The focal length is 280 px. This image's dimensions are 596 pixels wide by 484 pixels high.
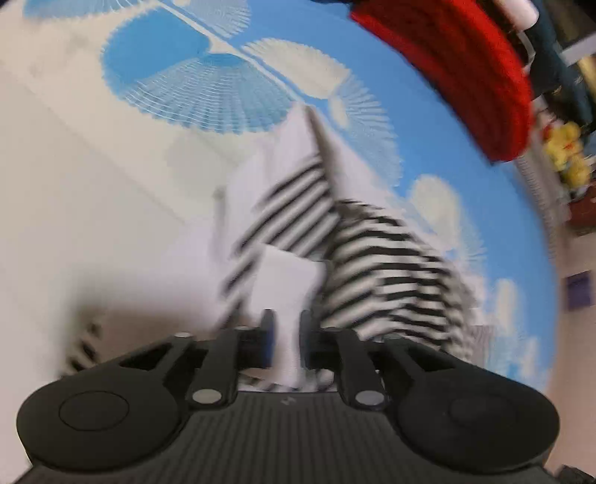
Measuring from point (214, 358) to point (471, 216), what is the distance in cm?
54.5

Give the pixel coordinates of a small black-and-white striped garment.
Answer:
(387, 268)

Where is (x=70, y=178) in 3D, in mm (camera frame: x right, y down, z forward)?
(-187, -62, 174)

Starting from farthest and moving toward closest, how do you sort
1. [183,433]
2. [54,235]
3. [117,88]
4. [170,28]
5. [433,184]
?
[433,184]
[170,28]
[117,88]
[54,235]
[183,433]

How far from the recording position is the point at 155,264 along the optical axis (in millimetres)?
198

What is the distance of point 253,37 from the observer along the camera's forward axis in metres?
0.304

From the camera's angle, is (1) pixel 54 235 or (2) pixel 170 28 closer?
(1) pixel 54 235

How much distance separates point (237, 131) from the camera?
0.848 ft

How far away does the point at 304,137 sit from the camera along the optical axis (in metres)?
0.296

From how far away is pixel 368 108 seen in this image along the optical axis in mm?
375

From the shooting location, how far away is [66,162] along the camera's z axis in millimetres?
173

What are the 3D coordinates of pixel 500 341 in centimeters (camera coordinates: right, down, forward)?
(44.2, 19.1, 43.9)

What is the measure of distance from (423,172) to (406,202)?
9.0 cm

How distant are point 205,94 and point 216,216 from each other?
142 millimetres

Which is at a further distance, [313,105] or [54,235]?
[313,105]

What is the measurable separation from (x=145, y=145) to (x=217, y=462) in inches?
9.76

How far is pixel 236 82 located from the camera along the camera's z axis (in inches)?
10.72

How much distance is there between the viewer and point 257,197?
0.253 m
